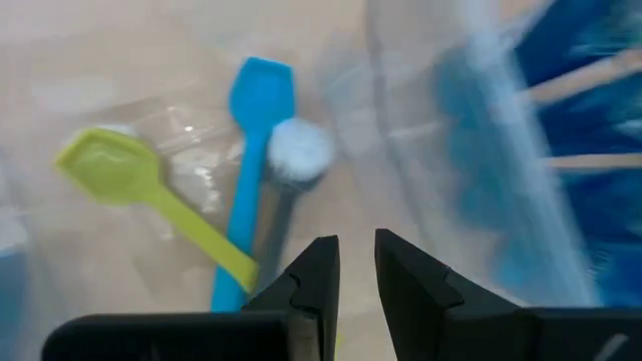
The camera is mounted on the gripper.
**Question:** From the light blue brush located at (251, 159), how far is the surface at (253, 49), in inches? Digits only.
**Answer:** 3.0

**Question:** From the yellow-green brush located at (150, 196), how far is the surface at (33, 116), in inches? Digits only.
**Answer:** 3.3

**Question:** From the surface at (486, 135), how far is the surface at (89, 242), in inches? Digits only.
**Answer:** 10.6

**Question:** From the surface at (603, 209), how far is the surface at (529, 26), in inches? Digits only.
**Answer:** 4.1

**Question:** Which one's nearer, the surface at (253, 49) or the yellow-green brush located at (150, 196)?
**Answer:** yellow-green brush located at (150, 196)

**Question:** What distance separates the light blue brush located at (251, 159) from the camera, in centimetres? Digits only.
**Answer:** 20.9

